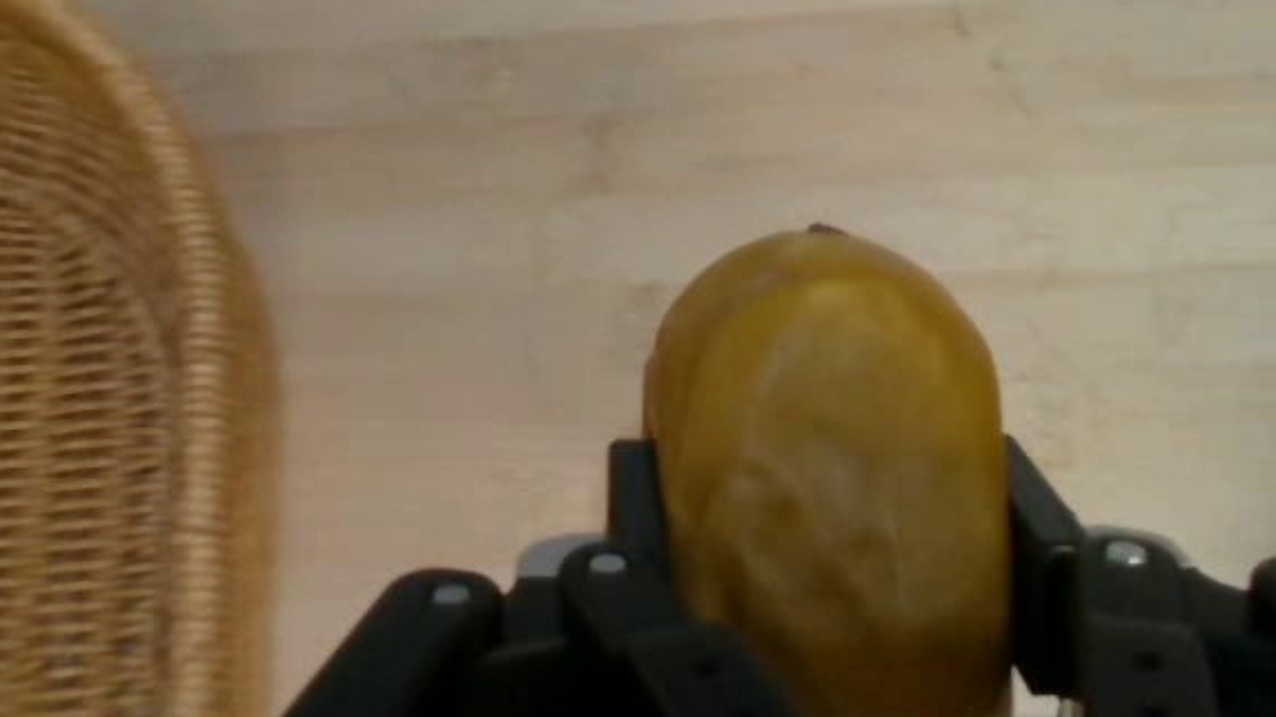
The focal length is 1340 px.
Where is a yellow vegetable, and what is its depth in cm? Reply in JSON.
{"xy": [831, 470], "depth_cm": 14.8}
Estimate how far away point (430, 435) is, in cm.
34.7
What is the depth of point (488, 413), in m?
0.345
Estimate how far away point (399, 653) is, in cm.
12.2
